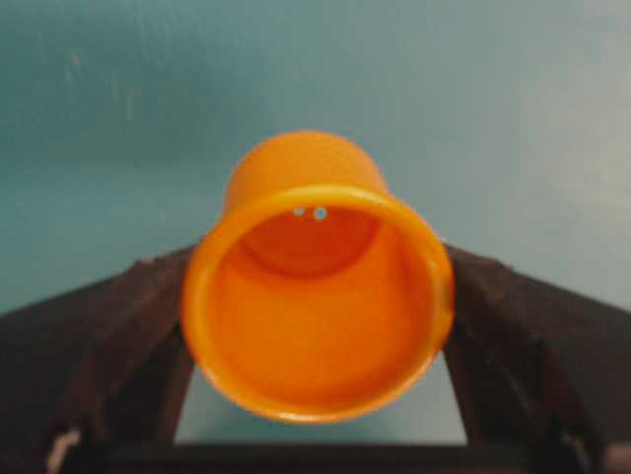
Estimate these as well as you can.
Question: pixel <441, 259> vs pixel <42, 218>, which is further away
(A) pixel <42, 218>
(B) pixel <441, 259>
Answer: A

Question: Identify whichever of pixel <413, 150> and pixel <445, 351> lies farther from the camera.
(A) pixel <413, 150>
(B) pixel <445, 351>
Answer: A

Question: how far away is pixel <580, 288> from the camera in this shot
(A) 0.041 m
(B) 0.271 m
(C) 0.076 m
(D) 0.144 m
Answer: B

